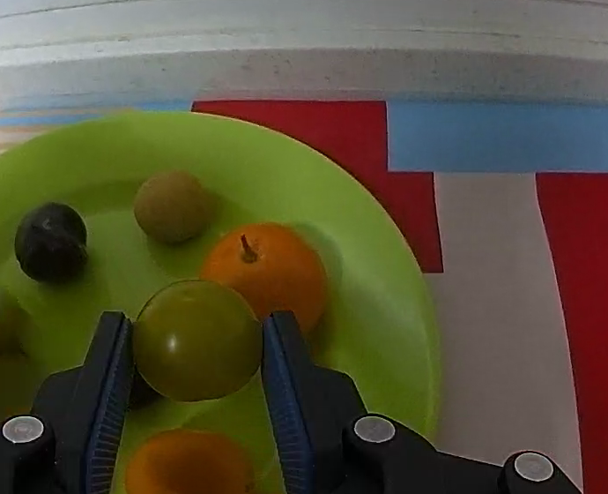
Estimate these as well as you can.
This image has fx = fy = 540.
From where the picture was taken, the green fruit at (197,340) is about 105 mm away.
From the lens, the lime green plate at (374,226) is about 187 mm away.
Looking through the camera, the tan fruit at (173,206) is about 191 mm away.
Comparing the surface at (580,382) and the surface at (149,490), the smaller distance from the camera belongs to the surface at (149,490).
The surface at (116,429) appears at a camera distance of 91 mm.
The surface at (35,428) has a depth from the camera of 71 mm.
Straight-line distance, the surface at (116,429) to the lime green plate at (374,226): 119 mm.
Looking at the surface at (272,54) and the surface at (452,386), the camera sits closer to the surface at (452,386).
